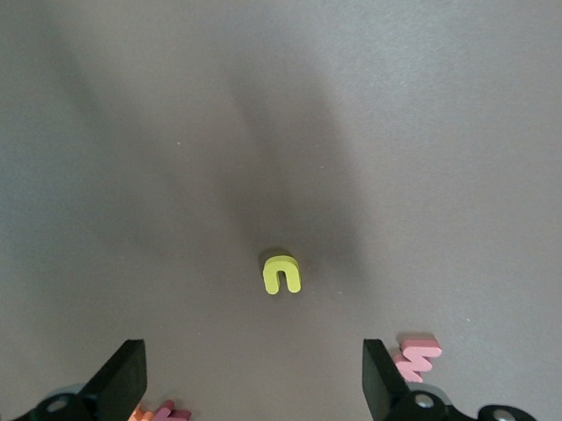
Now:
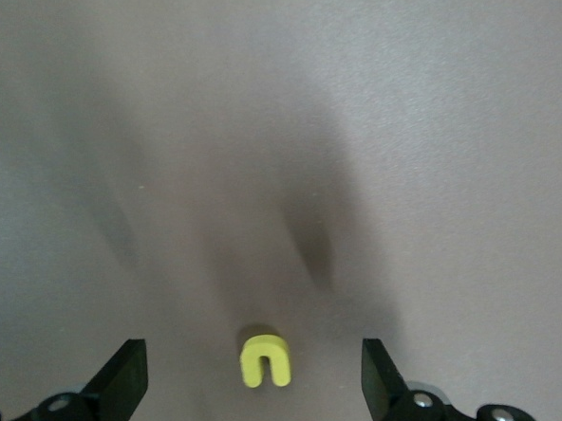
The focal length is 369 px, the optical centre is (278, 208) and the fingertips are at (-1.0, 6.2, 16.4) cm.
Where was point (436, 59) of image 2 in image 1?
[416, 30]
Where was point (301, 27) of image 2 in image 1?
[304, 7]
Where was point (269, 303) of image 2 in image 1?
[283, 231]
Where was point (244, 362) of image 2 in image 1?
[265, 276]
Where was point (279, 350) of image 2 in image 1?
[292, 266]
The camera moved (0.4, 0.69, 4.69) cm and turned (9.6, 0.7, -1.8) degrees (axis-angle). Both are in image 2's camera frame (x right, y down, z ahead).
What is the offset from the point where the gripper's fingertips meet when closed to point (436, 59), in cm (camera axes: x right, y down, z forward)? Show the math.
Match in image 1: (416, 30)
Lens distortion: small
Without the rotation = (416, 30) rotated by (-9.6, -0.7, 1.8) degrees = (407, 106)
Disparity in y = 106 - 59 = 47 px
Pixels from centre = 106 - 208 = -102 px
Depth = (focal length * move down - pixels from centre * move ahead) / disparity = (369 * 0.69 - (-102) * 4.69) / 47 = (254.61 - (-478.38)) / 47 = 732.99 / 47 = 15.6 cm
Right of the camera = (x - centre x) * depth / focal length = (436 - 278) * 15.6 / 369 = 6.7 cm
Down from the camera = (y - centre y) * depth / focal length = (59 - 208) * 15.6 / 369 = -6.3 cm
From the fingertips = (right, down, depth) - fingertips = (6.7, -6.3, 15.6) - (-1.0, 6.2, 16.4) = (7.7, -12.5, -0.8) cm
Is that point where the fingertips would close? no
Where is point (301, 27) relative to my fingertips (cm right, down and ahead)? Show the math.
Match in image 1: (304, 7)
Lens distortion: small
Without the rotation = (304, 7) rotated by (-9.6, -0.7, 1.8) degrees = (303, 82)
Disparity in y = 82 - 27 = 55 px
Pixels from centre = 82 - 208 = -126 px
Depth = (focal length * move down - pixels from centre * move ahead) / disparity = (369 * 0.69 - (-126) * 4.69) / 55 = (254.61 - (-590.94)) / 55 = 845.55 / 55 = 15.4 cm
Right of the camera = (x - centre x) * depth / focal length = (301 - 278) * 15.4 / 369 = 1.0 cm
Down from the camera = (y - centre y) * depth / focal length = (27 - 208) * 15.4 / 369 = -7.6 cm
From the fingertips = (right, down, depth) - fingertips = (1.0, -7.6, 15.4) - (-1.0, 6.2, 16.4) = (2.0, -13.8, -1.0) cm
Is that point where the fingertips would close? no
